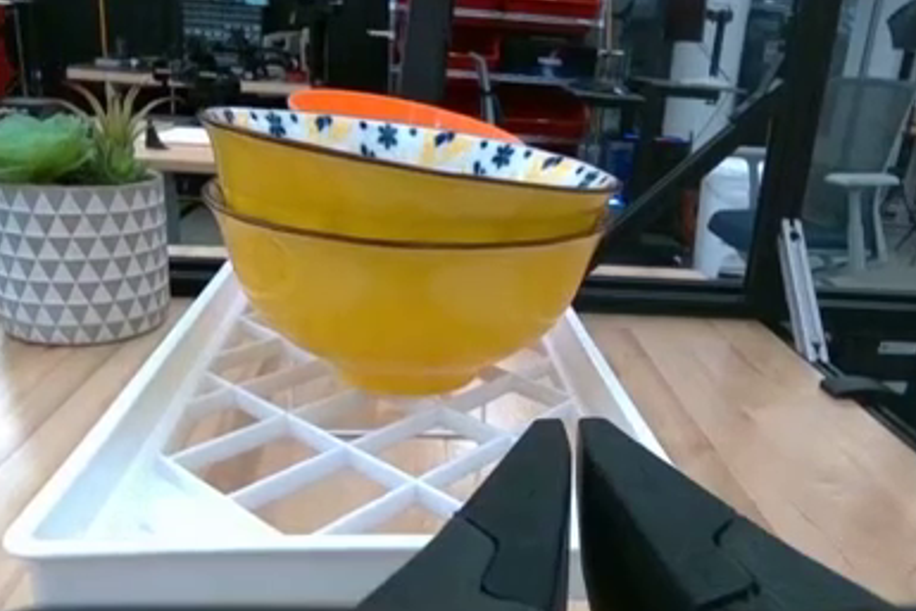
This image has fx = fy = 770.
the patterned mini bowl near (353, 177) lateral side vs the fingertips	left
TCP approach distance the patterned mini bowl near (353, 177) (cm)	8.1
Wrist camera up/down from the gripper axis toward the patterned mini bowl near (353, 177)	up
